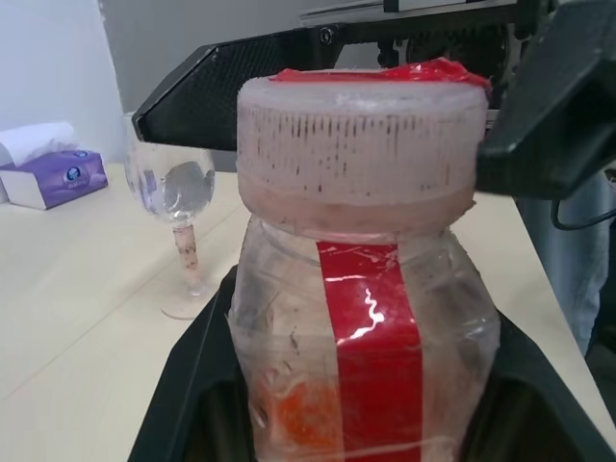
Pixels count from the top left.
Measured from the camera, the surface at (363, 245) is 0.06 metres away.
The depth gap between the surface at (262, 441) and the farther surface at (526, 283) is 0.28 metres.
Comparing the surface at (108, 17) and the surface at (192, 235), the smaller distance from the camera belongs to the surface at (192, 235).
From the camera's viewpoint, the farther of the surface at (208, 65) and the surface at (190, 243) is the surface at (190, 243).
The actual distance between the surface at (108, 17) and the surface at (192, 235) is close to 0.67 metres.
